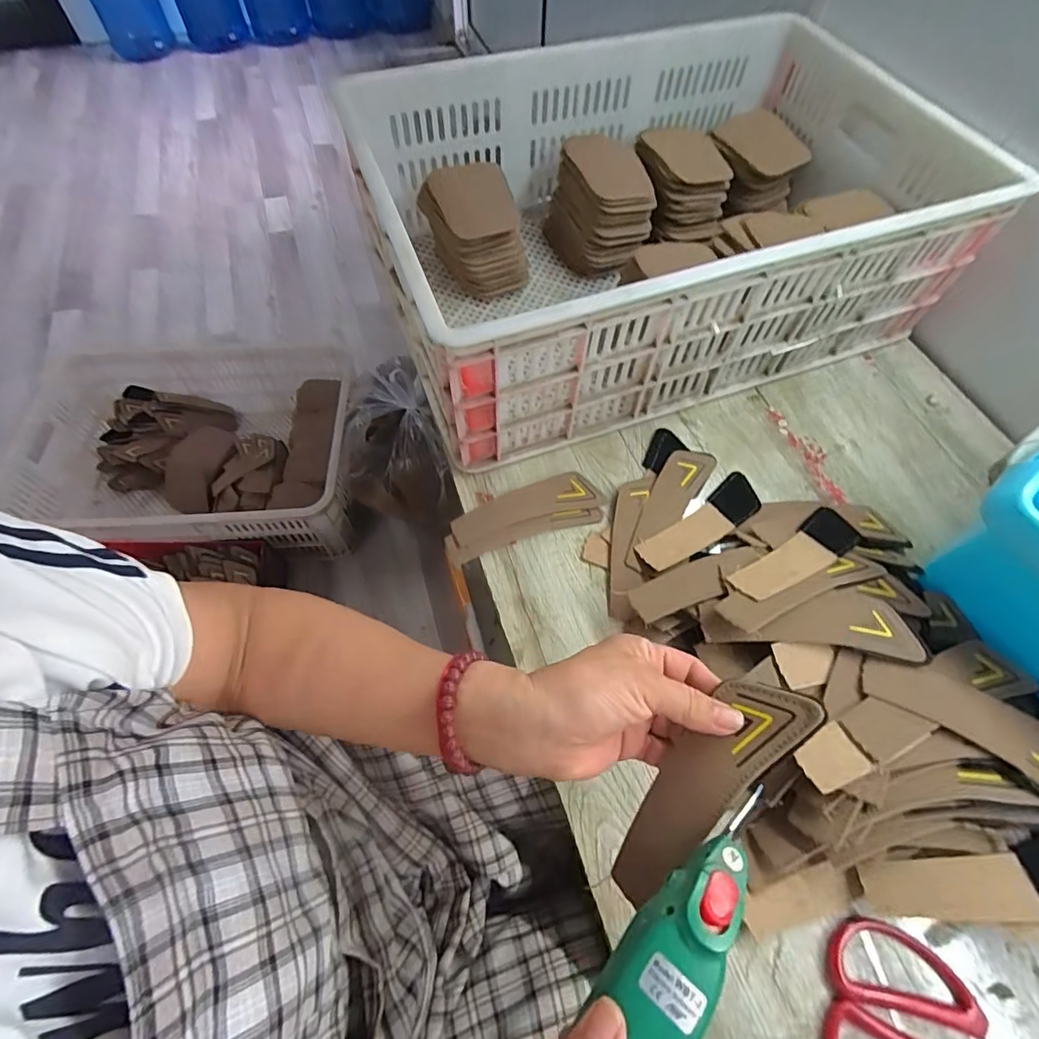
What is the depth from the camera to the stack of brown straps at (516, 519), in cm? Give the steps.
Edges: (446, 547), (604, 497)
Actual span across the line of sight ≈ 16.3 cm
Span in the image = √((604 - 446)² + (547 - 497)²) = 166 px
Focal length ≈ 520 px
Distance = focal length · actual span / span in the image = 520 · 16.3 / 166 = 51.1 cm
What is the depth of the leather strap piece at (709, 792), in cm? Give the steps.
Edges: (618, 888), (810, 696)
Actual span across the line of sight ≈ 15.1 cm
Span in the image = √((810 - 618)² + (888 - 696)²) = 272 px
Distance = focal length · actual span / span in the image = 520 · 15.1 / 272 = 28.9 cm
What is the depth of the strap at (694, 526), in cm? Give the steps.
Edges: (647, 565), (751, 486)
Actual span across the line of sight ≈ 12.8 cm
Span in the image = √((751 - 647)² + (565 - 486)²) = 131 px
Distance = focal length · actual span / span in the image = 520 · 12.8 / 131 = 50.8 cm
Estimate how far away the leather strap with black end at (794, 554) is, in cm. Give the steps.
Edges: (746, 597), (847, 520)
Actual span across the line of sight ≈ 11.0 cm
Span in the image = √((847 - 746)² + (597 - 520)²) = 127 px
Distance = focal length · actual span / span in the image = 520 · 11.0 / 127 = 45.0 cm
